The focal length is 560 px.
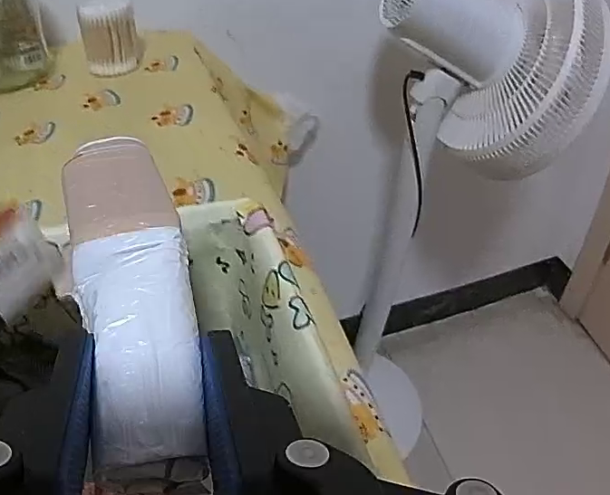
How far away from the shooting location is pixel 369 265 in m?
1.054

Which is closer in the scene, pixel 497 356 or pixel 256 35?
pixel 256 35

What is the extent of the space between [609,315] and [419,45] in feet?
3.039

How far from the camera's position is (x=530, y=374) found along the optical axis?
119.5 centimetres

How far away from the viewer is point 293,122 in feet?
2.551

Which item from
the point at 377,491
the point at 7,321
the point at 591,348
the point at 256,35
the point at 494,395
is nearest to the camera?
the point at 377,491

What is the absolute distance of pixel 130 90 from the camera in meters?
0.494

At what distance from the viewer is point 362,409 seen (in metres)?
0.145

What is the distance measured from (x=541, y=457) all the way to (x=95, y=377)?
45.49 inches

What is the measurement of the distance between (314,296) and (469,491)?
0.346 ft

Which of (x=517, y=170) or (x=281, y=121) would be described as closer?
(x=517, y=170)

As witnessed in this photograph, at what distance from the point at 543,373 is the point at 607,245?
0.317 m

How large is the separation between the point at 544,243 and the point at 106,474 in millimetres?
1315

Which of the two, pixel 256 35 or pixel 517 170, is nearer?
pixel 517 170

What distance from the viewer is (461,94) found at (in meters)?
0.656

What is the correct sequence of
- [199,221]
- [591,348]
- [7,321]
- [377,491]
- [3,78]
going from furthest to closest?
[591,348] → [3,78] → [199,221] → [7,321] → [377,491]

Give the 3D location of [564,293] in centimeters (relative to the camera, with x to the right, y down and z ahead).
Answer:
(67.2, 12.3, 131.9)

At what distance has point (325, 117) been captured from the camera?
80.9 cm

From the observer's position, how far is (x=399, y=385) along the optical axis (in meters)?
1.131

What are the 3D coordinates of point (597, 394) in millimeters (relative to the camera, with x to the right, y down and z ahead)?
(705, 338, 1149)

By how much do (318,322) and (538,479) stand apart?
1.066 m

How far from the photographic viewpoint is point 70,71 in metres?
0.530

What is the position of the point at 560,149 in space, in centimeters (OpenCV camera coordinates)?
(29.1, -9.9, 57.2)
